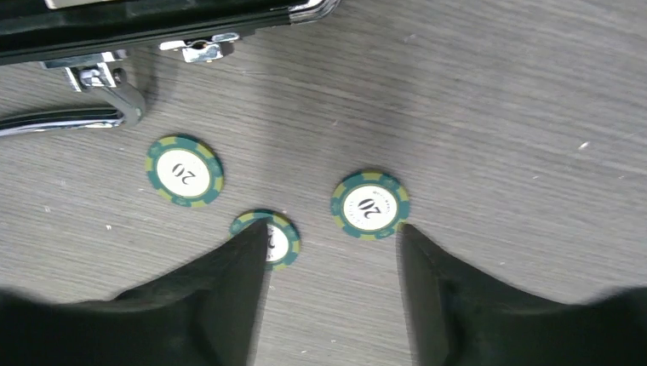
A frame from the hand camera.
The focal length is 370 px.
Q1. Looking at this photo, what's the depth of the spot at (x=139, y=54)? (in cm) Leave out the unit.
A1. 16.5

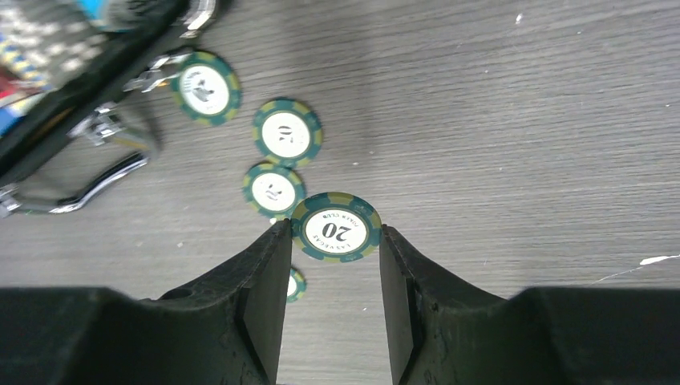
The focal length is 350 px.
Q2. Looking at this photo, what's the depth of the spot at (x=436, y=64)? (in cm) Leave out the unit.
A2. 16.5

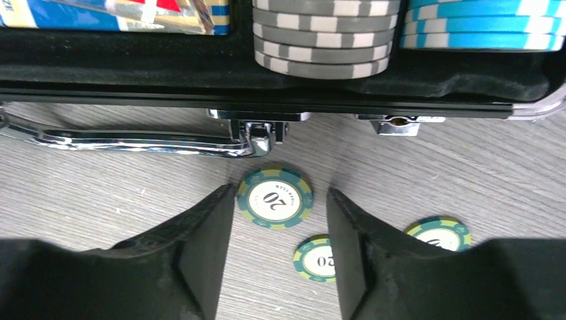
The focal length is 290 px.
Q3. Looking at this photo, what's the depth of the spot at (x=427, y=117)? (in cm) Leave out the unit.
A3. 9.2

